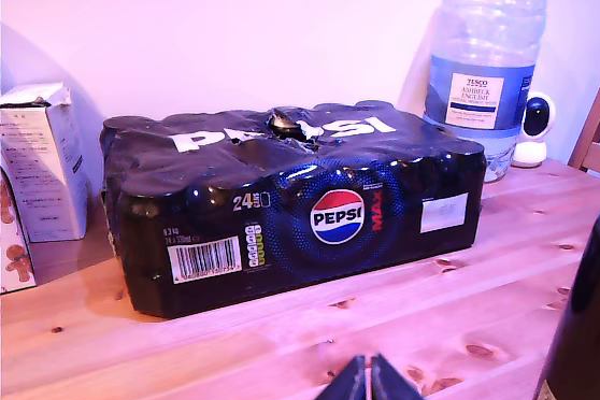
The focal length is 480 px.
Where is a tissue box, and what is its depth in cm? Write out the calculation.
Pixel: (41, 147)
Opposite edges: (29, 86), (59, 240)
Span in pixels = sqrt((59 - 29)^2 + (240 - 86)^2) = 157 px
True span: about 16.5 cm
Depth = focal length * true span / span in pixels = 480 * 16.5 / 157 = 50.4 cm
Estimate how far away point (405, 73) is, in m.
0.76
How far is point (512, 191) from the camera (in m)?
0.74
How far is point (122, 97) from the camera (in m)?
0.59
